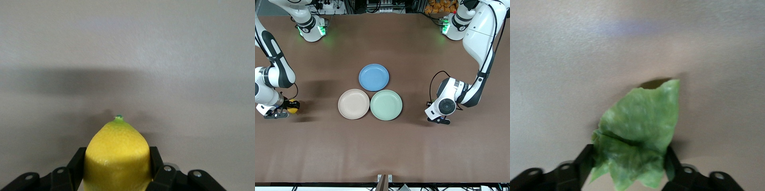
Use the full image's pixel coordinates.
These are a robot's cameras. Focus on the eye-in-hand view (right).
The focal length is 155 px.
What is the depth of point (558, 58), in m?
0.117
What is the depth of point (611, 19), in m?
0.100
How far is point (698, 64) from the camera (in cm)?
10.6
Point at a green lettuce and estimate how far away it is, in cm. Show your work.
Position in the image: (639, 127)
Edges: (599, 122), (670, 141)
Size in the image = √((670 − 599)² + (141 − 122)²) = 73 px
Actual size ≈ 5.9 cm
Depth = focal length × actual size / size in the image = 155 × 5.9 / 73 = 12.5 cm
